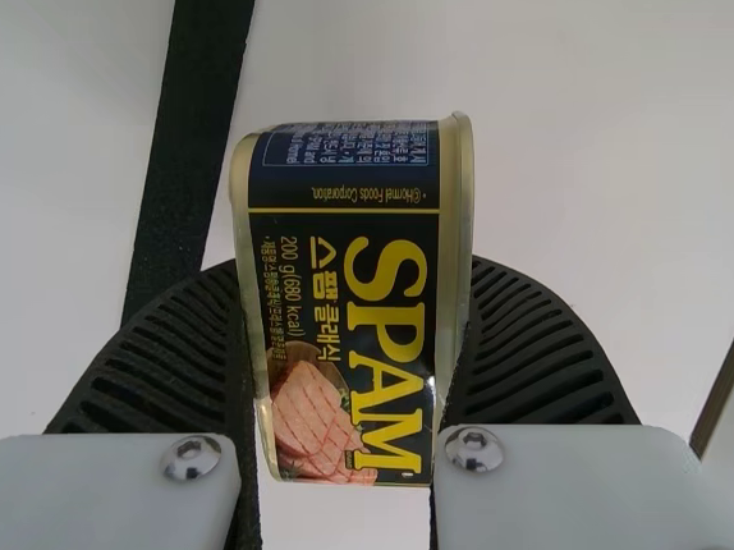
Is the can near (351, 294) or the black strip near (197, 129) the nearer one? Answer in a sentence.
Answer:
I'd say the can.
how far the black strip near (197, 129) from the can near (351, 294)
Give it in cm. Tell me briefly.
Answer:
Looks like 11.7cm.
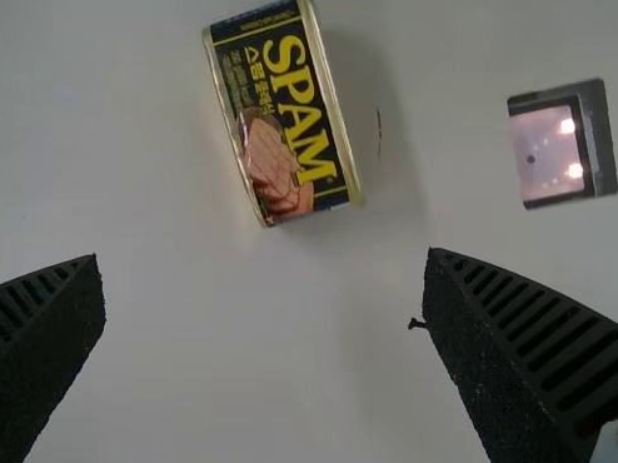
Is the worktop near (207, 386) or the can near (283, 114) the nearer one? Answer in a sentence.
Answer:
I'd say the can.
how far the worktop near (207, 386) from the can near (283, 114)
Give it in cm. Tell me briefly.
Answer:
Looks like 15.8cm.
